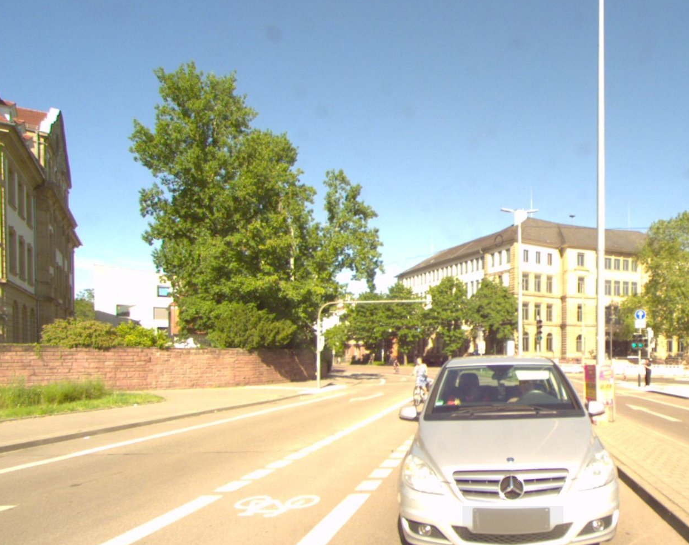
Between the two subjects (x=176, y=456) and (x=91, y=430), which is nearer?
(x=176, y=456)

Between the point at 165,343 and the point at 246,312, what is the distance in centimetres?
561

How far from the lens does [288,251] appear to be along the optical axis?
3560cm

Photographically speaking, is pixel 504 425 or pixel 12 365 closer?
pixel 504 425

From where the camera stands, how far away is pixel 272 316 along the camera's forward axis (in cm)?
3431

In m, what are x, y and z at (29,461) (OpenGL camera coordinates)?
(-5.60, -3.62, -10.98)

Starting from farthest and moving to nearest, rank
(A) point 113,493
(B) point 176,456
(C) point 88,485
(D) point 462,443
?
(B) point 176,456, (C) point 88,485, (A) point 113,493, (D) point 462,443

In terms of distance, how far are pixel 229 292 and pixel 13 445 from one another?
22.7 metres

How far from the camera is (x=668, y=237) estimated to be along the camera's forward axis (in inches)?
2291

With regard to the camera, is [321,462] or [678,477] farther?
[321,462]

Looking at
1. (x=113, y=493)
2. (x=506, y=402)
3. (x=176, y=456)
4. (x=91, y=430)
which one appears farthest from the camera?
(x=91, y=430)

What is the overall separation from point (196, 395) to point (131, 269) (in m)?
67.6

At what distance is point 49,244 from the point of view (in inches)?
1945

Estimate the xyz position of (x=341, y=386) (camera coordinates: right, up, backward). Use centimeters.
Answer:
(2, -735, -3347)

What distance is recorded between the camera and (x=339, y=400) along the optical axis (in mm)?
22467

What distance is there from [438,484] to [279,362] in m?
33.3

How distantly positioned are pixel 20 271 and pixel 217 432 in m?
33.8

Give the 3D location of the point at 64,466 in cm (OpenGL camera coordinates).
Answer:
(-472, -350, -1021)

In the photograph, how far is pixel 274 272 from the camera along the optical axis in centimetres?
3585

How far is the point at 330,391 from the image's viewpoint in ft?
99.0

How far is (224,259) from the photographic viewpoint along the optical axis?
35147mm

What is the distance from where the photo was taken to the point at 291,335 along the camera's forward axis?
3398cm

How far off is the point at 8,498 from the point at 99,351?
2088 centimetres
